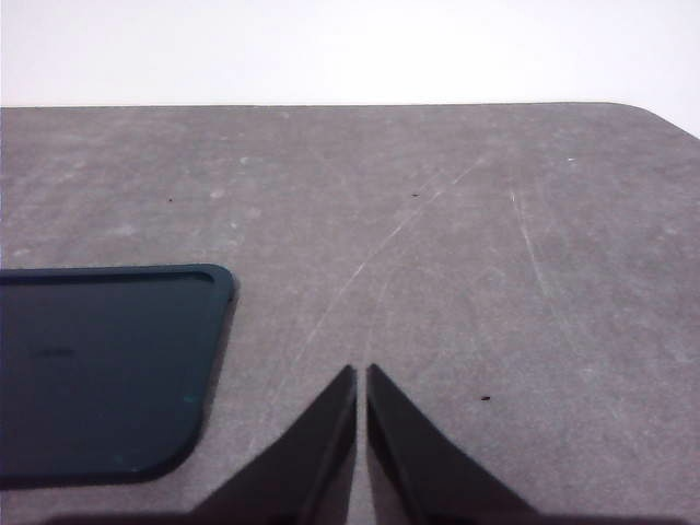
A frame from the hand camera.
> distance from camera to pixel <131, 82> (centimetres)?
66.7 centimetres
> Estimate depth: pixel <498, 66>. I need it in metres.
0.679 metres
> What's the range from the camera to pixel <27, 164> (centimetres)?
51.5 centimetres
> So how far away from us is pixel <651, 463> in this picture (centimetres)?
23.7 centimetres
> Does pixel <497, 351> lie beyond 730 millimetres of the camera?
no
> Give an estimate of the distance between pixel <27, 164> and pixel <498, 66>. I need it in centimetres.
58.4 centimetres
